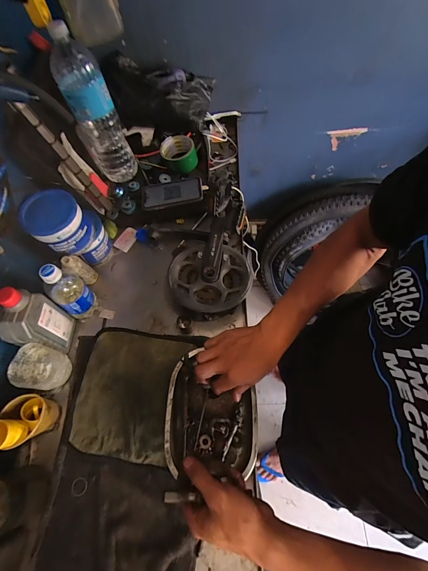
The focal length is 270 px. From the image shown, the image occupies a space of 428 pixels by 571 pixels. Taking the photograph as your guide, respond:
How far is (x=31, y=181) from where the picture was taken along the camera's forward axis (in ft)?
1.736

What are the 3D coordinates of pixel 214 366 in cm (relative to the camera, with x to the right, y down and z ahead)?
(0.0, 12.4, 42.5)

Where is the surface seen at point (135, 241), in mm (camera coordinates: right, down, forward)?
(-198, -113, 696)

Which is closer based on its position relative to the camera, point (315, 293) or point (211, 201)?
point (315, 293)

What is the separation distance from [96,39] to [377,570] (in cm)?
66.7

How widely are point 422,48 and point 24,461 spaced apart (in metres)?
1.304

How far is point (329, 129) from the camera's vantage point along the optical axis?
35.47 inches

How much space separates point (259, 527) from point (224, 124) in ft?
3.105

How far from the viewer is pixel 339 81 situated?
0.725 meters

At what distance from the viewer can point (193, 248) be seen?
62.4 centimetres

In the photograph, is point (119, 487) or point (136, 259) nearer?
point (119, 487)

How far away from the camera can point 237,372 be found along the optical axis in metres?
0.419

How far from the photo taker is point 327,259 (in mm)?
430

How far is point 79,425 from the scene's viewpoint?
510 mm

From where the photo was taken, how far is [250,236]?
1.347 meters

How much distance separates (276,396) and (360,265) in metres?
1.075

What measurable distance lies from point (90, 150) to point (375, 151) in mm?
973

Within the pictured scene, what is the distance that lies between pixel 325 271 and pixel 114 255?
19.69 inches

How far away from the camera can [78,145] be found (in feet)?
2.071

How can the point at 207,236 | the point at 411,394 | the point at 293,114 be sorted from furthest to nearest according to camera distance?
the point at 293,114 > the point at 207,236 > the point at 411,394

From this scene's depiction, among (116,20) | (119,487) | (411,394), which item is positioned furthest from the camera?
(119,487)

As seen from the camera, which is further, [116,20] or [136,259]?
[136,259]

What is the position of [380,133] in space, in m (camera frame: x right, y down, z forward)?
(0.583, -0.530, 0.938)
